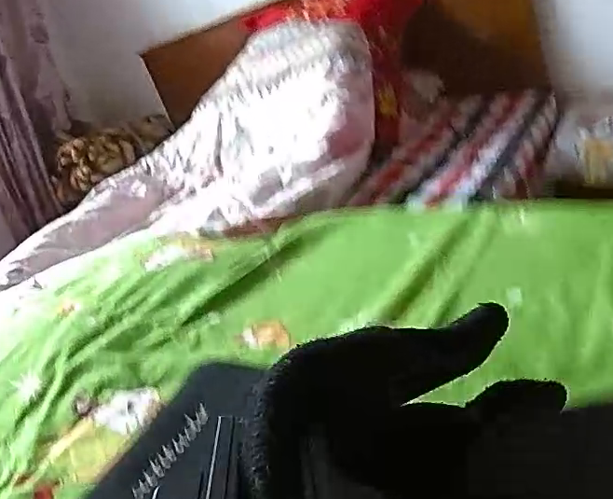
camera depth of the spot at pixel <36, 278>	103.0 cm
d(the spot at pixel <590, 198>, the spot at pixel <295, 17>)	97.1 cm
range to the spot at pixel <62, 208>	220.2 cm
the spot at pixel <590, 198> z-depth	113.2 cm
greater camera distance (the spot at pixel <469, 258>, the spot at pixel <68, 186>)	The spot at pixel <68, 186>
